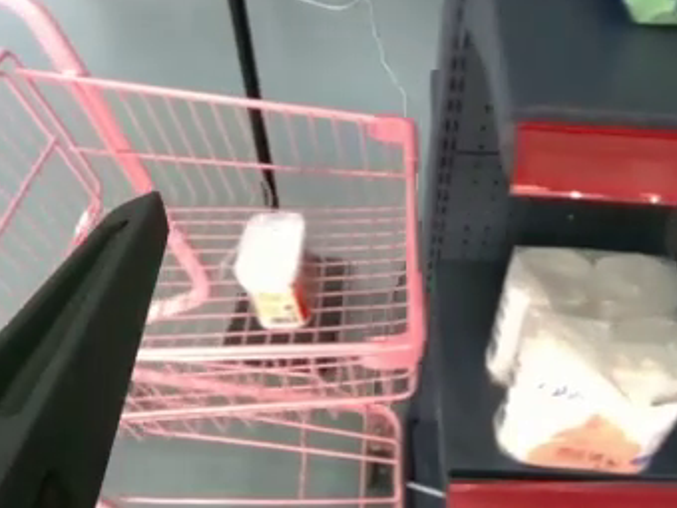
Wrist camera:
<question>For this image, determine the depth of the spot at x=578, y=493.</question>
<answer>about 0.64 m</answer>
<question>Camera distance of the small white jar at x=269, y=267?</question>
<answer>about 0.63 m</answer>
<question>How far off is the spot at x=660, y=427 from whoever took this picture?</question>
<answer>about 0.59 m</answer>
<question>Measure the spot at x=660, y=427 to the small white jar at x=269, y=267, straight line.</question>
<answer>about 0.39 m</answer>
<question>In this picture, how far from the camera is the spot at x=564, y=257?</question>
<answer>about 0.64 m</answer>
<question>Give me the depth of the spot at x=640, y=48.</question>
<answer>about 0.39 m</answer>
<question>Identify whichever of the spot at x=456, y=96 and the spot at x=172, y=0 lies farther from the camera.</question>
<answer>the spot at x=172, y=0</answer>
